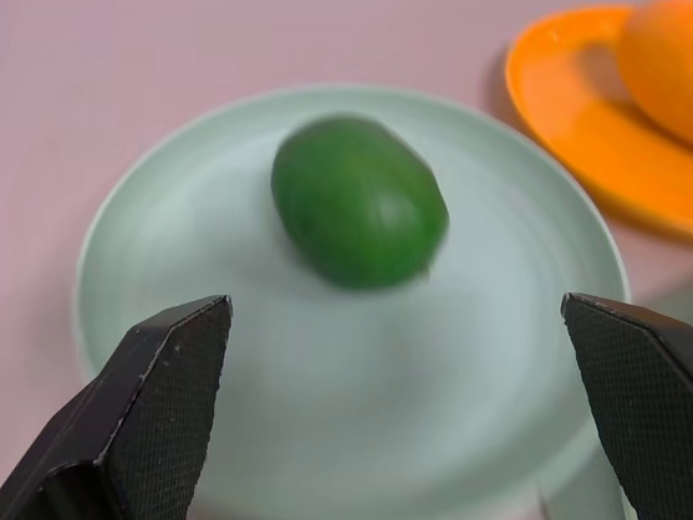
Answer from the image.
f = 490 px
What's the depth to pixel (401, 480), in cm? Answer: about 14.8 cm
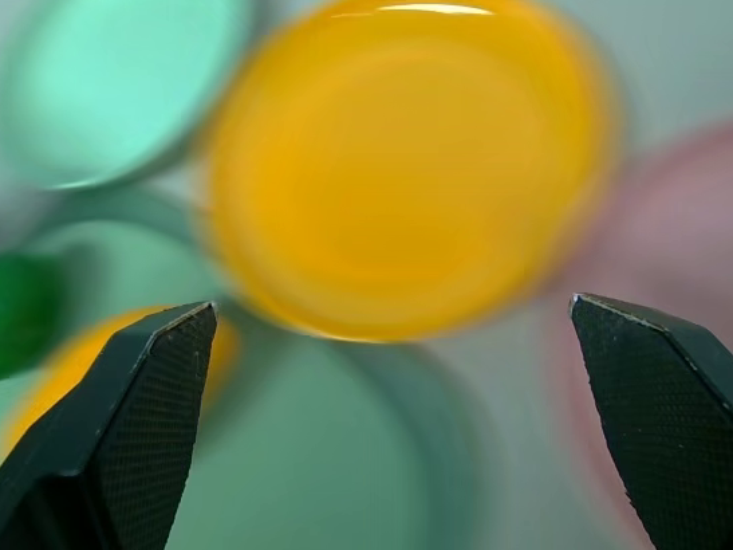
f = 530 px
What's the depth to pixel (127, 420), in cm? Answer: about 6.3 cm
